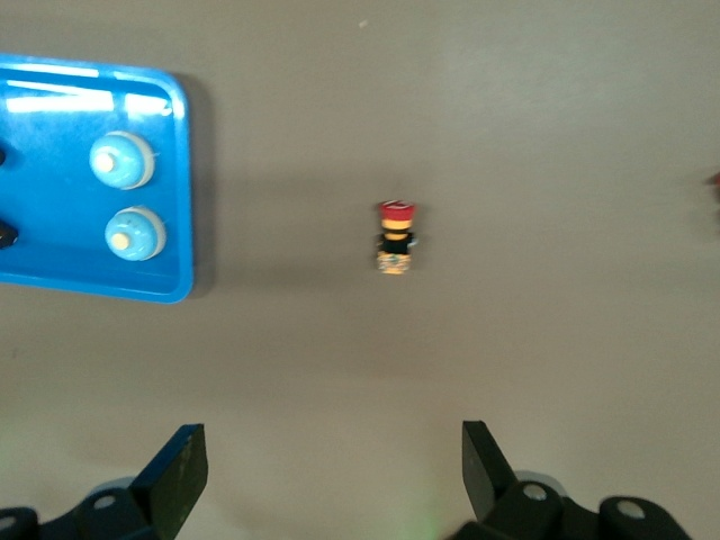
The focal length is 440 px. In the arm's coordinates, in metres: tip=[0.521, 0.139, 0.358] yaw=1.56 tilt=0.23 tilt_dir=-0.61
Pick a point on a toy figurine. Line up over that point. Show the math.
Toy figurine: pixel (395, 239)
Where the gripper would land: (388, 235)
Gap right in the picture ≈ 0.008 m
Gap up in the picture ≈ -0.004 m
Picture right, in the arm's axes = (cos(yaw), sin(yaw)) = (cos(1.56), sin(1.56)) = (0.011, 1.000)
Picture up, in the arm's axes = (-sin(yaw), cos(yaw)) = (-1.000, 0.011)
Move = gap right · picture right + gap up · picture up = 0.008 · (0.011, 1.000) + (-0.004) · (-1.000, 0.011) = (0.004, 0.008) m
Target = tip + move = (0.521, 0.139) + (0.004, 0.008) = (0.525, 0.147) m
Length of the move = √(0.004² + 0.008²) = 0.009 m
Already lined up (within 0.02 m)? 0.009 < 0.02, so yes
